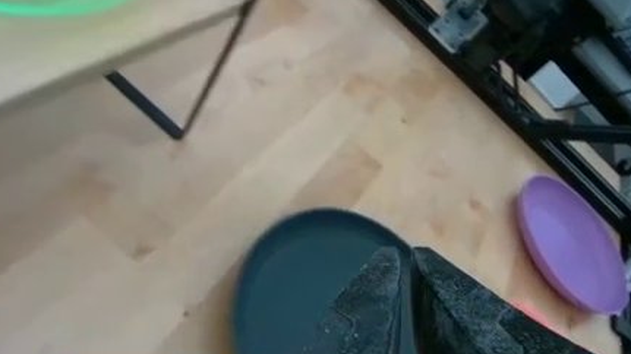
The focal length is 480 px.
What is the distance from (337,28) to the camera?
59.8cm

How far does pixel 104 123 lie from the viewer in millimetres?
366

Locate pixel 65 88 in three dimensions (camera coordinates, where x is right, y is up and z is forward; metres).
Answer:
(-0.101, 0.036, 0.204)

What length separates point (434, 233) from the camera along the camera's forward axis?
1.588 ft

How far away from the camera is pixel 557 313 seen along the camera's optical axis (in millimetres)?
516

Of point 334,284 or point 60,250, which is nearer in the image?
point 60,250

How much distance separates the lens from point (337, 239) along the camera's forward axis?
1.309ft

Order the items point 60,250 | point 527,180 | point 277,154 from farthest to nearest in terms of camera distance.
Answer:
1. point 527,180
2. point 277,154
3. point 60,250

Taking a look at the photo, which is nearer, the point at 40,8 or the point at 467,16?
the point at 40,8

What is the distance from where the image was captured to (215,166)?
39.5cm

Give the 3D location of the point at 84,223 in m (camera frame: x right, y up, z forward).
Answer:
(-0.147, -0.030, 0.319)

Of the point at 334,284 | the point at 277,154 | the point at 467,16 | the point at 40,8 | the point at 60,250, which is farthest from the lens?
the point at 467,16

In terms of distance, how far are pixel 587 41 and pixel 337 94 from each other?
2.308ft

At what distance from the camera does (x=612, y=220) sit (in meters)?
0.708

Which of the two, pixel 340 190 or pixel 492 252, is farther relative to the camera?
pixel 492 252

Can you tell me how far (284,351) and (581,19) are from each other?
0.929 meters

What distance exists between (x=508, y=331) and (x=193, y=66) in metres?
0.419

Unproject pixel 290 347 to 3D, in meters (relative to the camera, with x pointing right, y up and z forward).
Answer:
(-0.017, -0.119, 0.331)

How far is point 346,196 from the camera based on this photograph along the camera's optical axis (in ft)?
1.471

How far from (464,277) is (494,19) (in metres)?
0.663

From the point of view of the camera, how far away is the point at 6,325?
0.269 metres

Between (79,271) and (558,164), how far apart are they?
0.660m

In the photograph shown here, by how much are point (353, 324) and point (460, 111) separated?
0.620 m
